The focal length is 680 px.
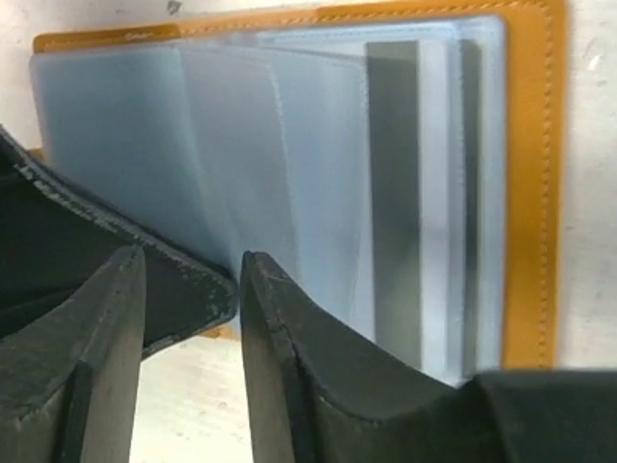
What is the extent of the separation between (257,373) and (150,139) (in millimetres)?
122

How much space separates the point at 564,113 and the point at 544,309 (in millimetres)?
50

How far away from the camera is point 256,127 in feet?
0.641

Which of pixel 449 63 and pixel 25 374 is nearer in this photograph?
pixel 25 374

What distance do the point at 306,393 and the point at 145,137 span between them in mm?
152

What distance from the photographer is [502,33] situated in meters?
0.163

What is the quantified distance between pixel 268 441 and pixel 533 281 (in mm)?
109

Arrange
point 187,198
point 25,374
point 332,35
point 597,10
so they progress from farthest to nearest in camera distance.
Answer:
point 187,198 > point 332,35 > point 597,10 > point 25,374

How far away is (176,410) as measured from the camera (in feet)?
0.827

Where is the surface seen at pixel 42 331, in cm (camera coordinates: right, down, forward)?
(-3.7, 1.4, 9.2)

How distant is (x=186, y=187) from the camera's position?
0.690 ft

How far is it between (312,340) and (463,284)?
0.103 m

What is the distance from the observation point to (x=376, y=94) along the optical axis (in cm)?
17.9

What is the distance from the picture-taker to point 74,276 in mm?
172

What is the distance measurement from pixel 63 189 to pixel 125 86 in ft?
0.188

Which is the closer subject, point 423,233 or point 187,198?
point 423,233

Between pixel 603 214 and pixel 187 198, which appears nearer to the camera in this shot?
pixel 603 214

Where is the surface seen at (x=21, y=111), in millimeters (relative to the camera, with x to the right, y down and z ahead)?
(-106, -44, 234)

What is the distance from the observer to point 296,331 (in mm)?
97

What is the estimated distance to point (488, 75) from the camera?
0.168m

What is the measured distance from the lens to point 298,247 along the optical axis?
203 millimetres

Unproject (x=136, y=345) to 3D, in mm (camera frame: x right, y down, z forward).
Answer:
(-33, 22, 127)

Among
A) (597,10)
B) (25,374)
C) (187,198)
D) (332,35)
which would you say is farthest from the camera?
(187,198)
